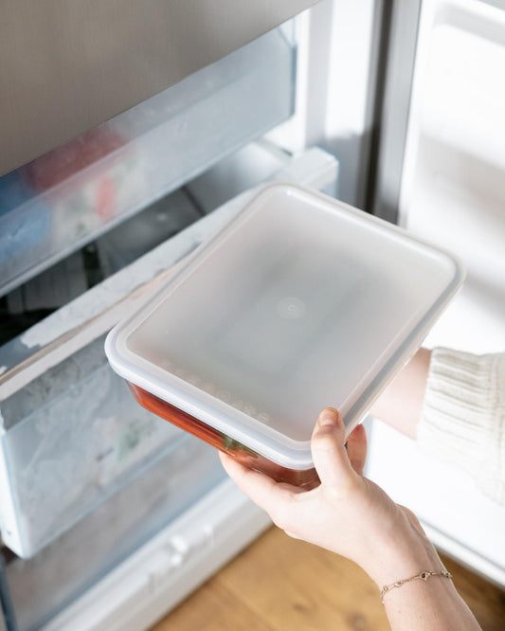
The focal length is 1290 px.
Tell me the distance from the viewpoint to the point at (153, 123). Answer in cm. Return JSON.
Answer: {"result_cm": 107}
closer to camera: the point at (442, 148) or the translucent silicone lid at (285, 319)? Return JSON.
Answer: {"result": "translucent silicone lid at (285, 319)"}
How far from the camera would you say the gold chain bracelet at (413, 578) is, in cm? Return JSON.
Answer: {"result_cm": 96}
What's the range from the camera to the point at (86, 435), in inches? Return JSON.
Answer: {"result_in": 45}
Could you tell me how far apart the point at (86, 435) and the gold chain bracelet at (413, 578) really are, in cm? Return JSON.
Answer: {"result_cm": 33}
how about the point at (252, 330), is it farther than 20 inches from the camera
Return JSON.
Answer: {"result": true}
